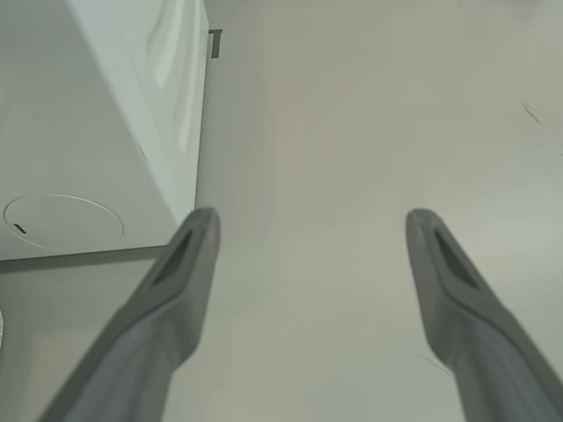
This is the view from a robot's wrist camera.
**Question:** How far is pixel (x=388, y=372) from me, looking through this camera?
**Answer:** Roughly 44.5 centimetres

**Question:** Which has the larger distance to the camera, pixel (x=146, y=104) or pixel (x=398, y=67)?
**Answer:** Pixel (x=398, y=67)

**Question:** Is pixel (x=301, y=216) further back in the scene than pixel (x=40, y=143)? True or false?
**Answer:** True

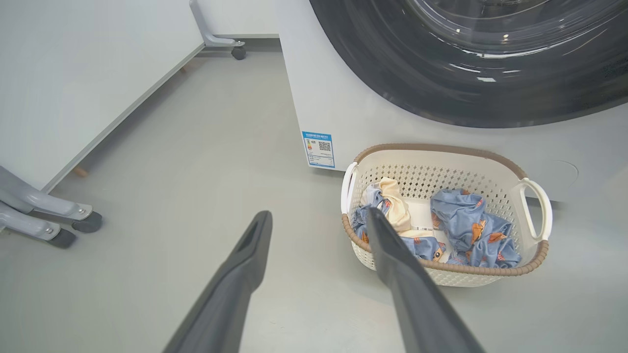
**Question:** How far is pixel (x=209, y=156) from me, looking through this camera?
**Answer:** Roughly 70.2 centimetres

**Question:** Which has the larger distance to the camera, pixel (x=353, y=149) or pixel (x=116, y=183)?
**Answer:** Pixel (x=116, y=183)

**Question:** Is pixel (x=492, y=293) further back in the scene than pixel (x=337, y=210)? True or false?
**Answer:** False

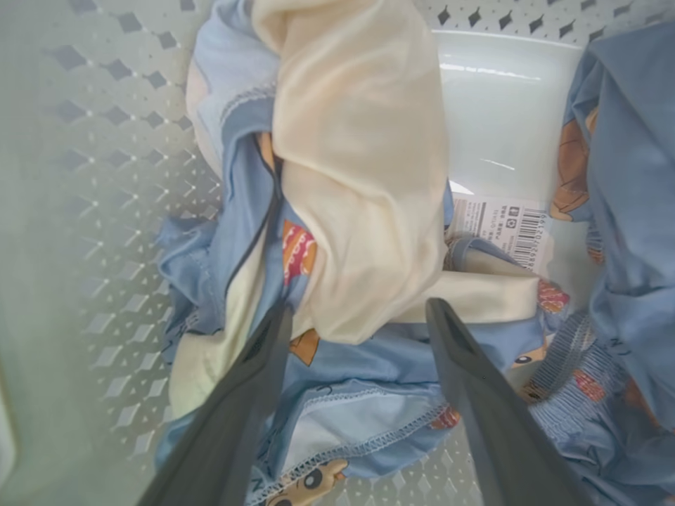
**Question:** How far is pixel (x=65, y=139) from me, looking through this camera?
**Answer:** Roughly 9.6 centimetres

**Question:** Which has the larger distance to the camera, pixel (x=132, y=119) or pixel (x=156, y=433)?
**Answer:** Pixel (x=156, y=433)

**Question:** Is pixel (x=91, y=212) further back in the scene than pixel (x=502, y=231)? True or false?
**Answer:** False

